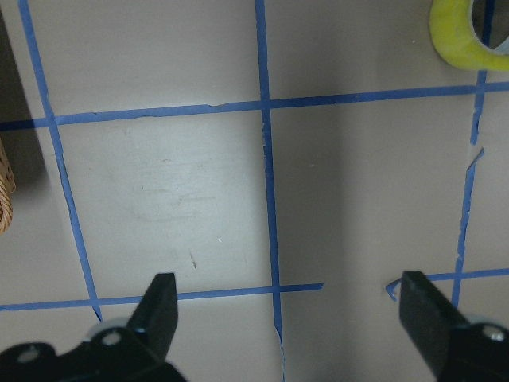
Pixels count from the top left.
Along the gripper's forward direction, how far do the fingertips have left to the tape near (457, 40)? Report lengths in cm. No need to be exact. Approximately 23 centimetres
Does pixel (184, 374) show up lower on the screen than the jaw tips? Yes
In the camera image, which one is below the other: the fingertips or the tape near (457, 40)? The fingertips
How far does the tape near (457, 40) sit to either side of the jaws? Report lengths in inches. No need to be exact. Right by 7 inches
